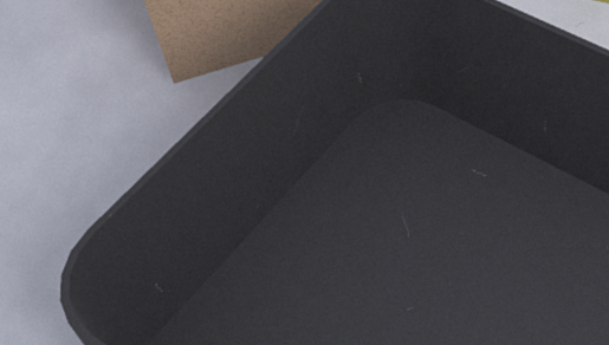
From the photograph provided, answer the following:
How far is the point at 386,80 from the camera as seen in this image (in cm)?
47.2

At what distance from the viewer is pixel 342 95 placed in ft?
1.50

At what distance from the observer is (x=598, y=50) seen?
0.38 m

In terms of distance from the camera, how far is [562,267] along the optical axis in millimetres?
415

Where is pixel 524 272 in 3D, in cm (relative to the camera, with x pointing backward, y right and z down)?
(-41.7, 9.8, 4.4)

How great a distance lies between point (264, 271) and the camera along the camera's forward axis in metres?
0.43

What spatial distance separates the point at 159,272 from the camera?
0.40 meters

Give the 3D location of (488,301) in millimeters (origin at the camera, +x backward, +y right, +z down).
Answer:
(-410, 80, 57)

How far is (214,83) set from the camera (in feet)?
1.67

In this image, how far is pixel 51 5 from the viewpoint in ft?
1.84

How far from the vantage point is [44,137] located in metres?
0.50
